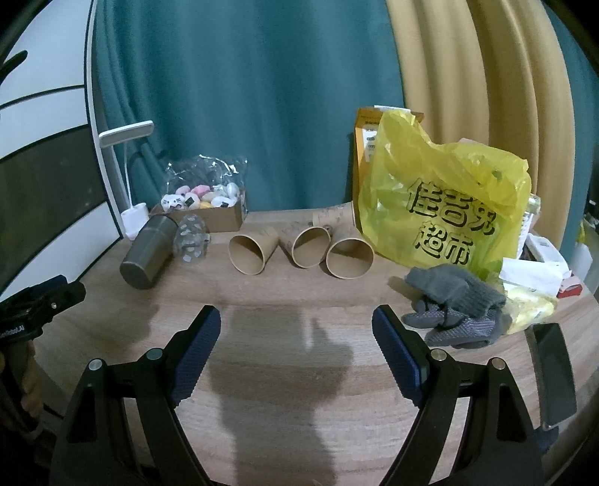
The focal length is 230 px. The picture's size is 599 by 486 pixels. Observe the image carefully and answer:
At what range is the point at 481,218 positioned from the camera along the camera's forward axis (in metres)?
0.262

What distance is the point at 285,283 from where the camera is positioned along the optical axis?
14.14 inches

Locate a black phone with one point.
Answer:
(554, 370)

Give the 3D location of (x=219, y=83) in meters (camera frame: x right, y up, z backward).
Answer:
(-0.187, 0.395, -0.443)

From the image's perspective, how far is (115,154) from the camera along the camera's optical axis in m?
0.545

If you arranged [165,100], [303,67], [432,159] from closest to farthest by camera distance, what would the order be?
[432,159]
[303,67]
[165,100]

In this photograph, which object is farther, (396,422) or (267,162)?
(267,162)

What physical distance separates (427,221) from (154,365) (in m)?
0.388

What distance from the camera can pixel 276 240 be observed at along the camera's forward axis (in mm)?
434

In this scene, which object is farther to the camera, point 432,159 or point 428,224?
point 428,224

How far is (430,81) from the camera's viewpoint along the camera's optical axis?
15.17 inches

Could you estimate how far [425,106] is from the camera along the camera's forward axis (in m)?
0.431

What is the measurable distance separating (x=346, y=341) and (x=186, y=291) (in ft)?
0.886

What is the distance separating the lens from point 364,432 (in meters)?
0.157

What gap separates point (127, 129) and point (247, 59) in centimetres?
33.5

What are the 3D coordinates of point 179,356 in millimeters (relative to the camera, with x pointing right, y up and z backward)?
(-43, -41, -70)

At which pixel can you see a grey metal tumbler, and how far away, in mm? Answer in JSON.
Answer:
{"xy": [147, 252], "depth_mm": 358}

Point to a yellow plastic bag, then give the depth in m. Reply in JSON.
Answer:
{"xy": [446, 202], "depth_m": 0.313}

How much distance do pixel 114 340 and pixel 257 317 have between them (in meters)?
0.242

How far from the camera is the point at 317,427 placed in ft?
0.556

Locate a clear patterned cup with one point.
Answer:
(190, 239)
